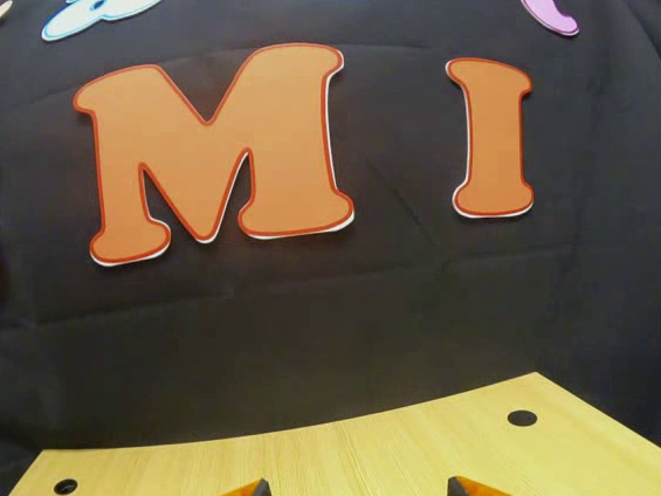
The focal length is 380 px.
What is the true 3D distance from pixel (x=507, y=137) to pixel (x=486, y=254) in inches? 8.7 inches
What is the true 3D distance from pixel (x=627, y=169) to pixel (x=259, y=454) in inches? 36.6 inches
What is the true 3D distance from pixel (x=522, y=332) to pixel (x=529, y=431) in inches? 8.7 inches
Which of pixel (x=522, y=332) or pixel (x=259, y=454) is the shorter distance from the camera? Pixel (x=259, y=454)
